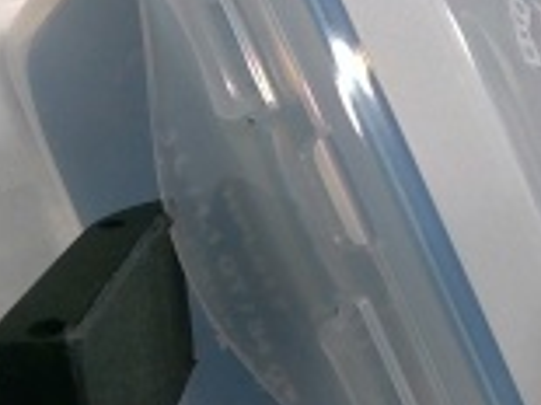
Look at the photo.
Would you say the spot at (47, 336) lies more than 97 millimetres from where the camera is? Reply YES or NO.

NO

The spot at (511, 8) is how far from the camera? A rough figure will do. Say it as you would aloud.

one hundred seventeen millimetres

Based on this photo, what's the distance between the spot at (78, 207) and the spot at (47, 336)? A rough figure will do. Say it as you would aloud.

sixty-six millimetres

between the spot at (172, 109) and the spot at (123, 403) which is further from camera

the spot at (172, 109)

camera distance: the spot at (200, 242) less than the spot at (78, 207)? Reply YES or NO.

YES

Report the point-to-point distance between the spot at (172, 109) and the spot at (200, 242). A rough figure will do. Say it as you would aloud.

eighteen millimetres

